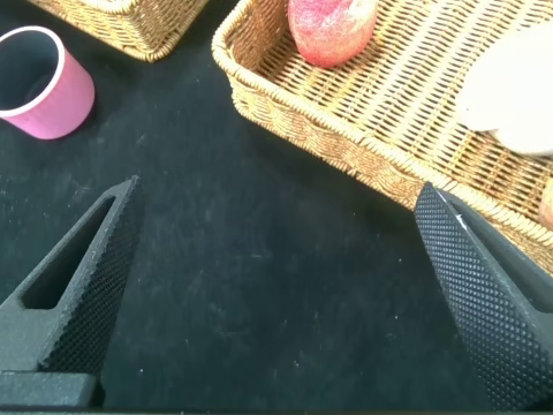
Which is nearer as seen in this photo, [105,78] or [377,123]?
[377,123]

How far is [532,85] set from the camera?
22.8 centimetres

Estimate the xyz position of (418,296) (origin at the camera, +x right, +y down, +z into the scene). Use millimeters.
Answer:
(99, 63, 267)

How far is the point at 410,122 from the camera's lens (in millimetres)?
299

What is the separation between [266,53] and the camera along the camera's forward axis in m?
0.327

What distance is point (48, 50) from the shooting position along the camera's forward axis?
1.070 feet

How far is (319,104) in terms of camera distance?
0.313 metres

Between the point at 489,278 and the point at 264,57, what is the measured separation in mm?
285

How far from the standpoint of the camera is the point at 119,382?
27.5cm

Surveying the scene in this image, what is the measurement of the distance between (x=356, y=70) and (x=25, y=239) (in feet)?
1.058

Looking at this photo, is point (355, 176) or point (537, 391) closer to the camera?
point (537, 391)

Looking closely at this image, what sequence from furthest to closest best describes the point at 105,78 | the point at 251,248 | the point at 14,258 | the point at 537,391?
the point at 105,78 > the point at 14,258 > the point at 251,248 > the point at 537,391

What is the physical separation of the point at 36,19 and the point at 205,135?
25.1cm

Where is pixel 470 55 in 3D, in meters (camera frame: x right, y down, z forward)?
(0.155, -0.121, 0.309)

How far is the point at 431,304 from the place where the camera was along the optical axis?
265 millimetres

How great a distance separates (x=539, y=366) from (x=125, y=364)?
10.99 inches

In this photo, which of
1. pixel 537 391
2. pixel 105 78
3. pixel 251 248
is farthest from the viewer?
pixel 105 78

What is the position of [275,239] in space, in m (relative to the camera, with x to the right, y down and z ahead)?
(-0.001, 0.025, 0.292)

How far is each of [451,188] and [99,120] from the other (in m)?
0.302

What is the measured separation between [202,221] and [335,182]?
112 millimetres

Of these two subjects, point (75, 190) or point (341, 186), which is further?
point (75, 190)

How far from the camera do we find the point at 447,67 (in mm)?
309

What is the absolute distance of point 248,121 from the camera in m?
0.324
